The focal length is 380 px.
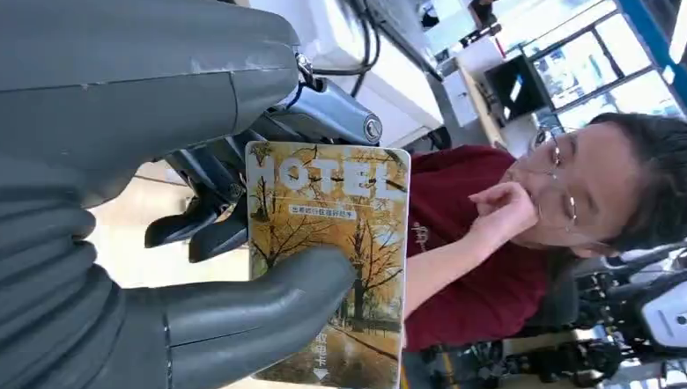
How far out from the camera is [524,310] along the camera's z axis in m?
0.50

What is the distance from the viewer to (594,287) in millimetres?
1382

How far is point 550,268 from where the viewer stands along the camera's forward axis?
498 millimetres

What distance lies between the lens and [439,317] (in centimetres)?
52.5
